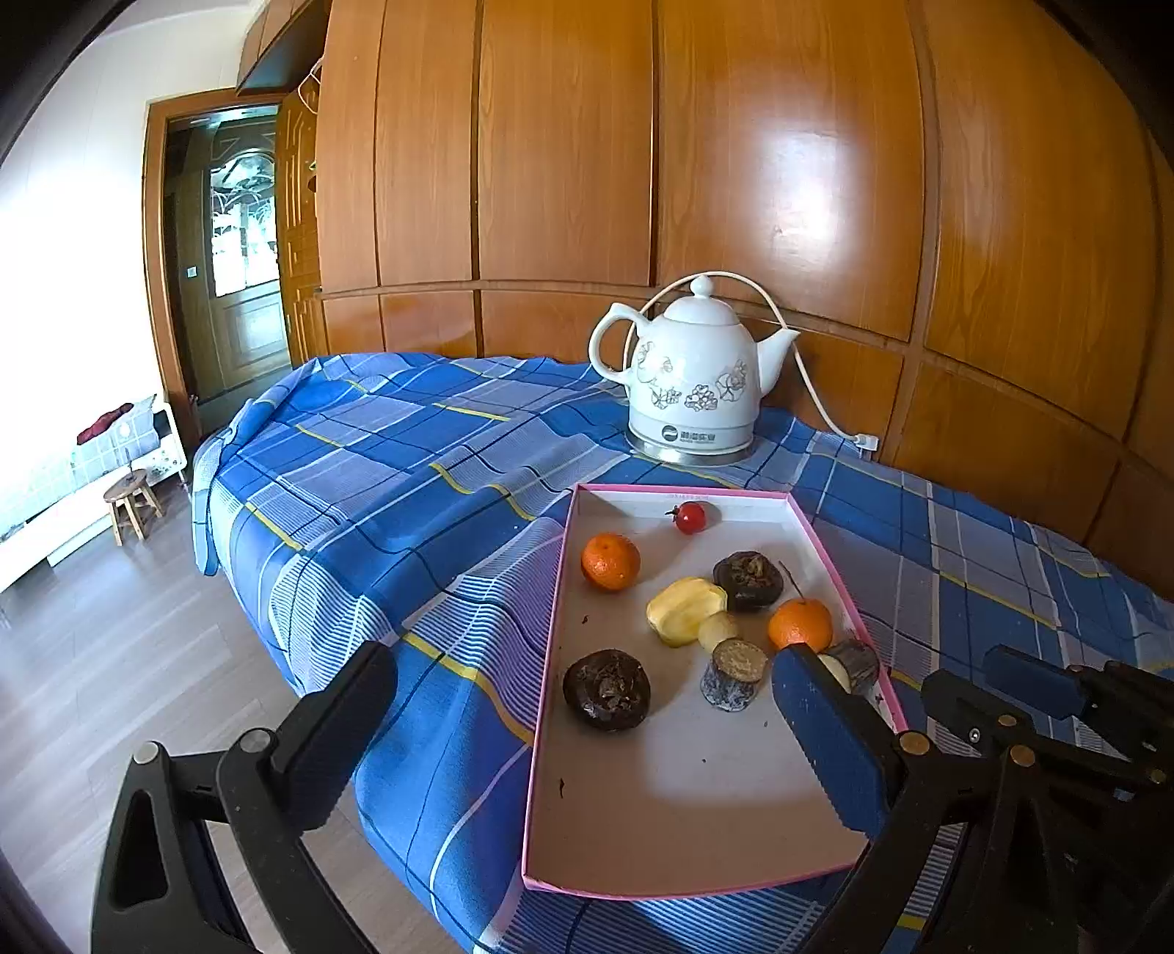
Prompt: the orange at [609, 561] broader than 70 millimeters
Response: no

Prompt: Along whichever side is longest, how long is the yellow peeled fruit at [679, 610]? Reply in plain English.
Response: It measures roughly 45 millimeters.

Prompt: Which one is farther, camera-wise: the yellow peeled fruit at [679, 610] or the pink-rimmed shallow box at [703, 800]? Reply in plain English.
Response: That would be the yellow peeled fruit.

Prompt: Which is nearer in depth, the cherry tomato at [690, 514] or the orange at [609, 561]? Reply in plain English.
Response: It looks like the orange is nearer.

